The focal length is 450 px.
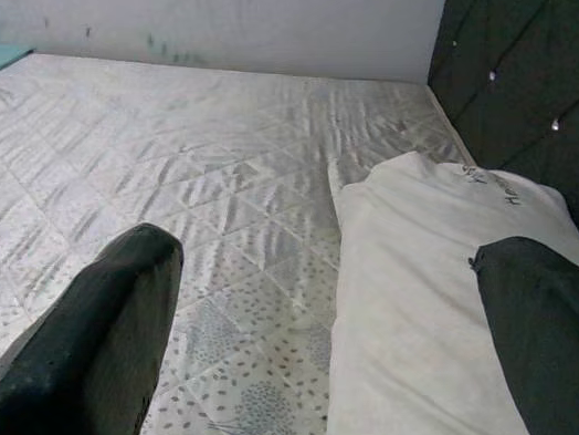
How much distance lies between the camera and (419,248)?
1.594 ft

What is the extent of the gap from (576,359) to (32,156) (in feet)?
3.248

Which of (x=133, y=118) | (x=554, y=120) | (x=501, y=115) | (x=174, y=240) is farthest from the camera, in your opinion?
(x=133, y=118)

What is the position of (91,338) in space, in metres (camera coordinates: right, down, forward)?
(-0.027, 0.017, 0.061)

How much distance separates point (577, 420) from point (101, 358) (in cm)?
7.2

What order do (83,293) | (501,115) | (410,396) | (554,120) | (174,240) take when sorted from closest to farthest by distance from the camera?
(83,293) < (174,240) < (410,396) < (554,120) < (501,115)

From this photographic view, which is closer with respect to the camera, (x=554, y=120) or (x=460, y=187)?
(x=460, y=187)

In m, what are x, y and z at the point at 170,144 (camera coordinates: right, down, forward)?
(-0.251, -0.153, 0.962)

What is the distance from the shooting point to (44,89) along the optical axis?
1152mm

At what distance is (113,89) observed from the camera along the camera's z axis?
118.3 centimetres

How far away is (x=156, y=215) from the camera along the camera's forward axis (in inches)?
29.89

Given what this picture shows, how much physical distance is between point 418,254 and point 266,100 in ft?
2.691

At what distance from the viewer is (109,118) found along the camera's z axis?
3.412 feet

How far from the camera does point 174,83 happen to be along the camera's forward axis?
4.102ft

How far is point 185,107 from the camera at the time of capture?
1.122 metres

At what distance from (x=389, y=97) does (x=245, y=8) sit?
0.478 m

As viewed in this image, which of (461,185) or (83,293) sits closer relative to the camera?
(83,293)

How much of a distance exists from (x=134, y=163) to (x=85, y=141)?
0.146m

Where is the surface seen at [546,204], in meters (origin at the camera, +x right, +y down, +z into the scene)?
(0.336, -0.017, 0.589)

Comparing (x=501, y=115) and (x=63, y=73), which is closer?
(x=501, y=115)

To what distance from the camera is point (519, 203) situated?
0.574 m

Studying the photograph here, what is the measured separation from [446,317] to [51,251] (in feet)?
1.839

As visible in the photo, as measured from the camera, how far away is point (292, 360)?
1.802 ft
